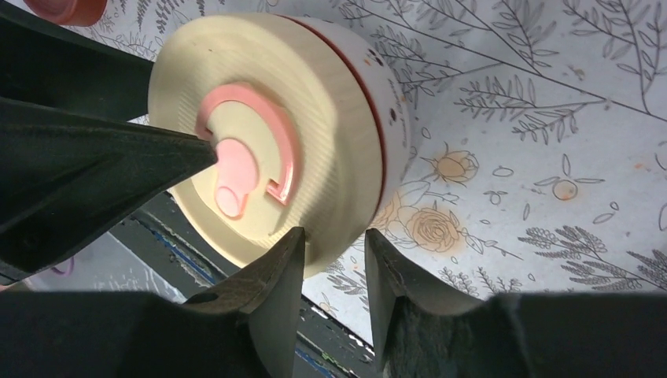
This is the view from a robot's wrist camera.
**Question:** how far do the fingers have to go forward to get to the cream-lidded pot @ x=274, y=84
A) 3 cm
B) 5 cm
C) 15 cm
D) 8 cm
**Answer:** A

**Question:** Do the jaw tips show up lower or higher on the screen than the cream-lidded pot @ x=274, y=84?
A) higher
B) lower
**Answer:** B

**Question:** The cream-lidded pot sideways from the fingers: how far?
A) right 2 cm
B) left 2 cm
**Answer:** B

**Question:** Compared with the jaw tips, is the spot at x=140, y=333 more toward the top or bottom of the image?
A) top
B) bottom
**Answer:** B

